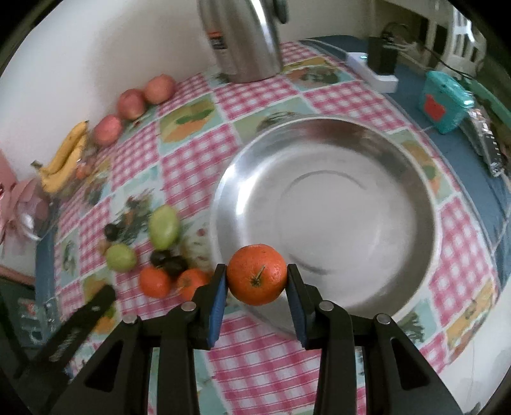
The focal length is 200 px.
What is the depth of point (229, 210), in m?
0.202
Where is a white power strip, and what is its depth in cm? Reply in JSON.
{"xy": [385, 84], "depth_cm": 21.7}
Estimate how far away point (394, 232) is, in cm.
16.9
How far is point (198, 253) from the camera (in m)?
0.214
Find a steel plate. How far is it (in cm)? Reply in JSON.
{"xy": [323, 189], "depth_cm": 20.6}
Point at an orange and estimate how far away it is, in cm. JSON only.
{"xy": [256, 268], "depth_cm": 10.3}
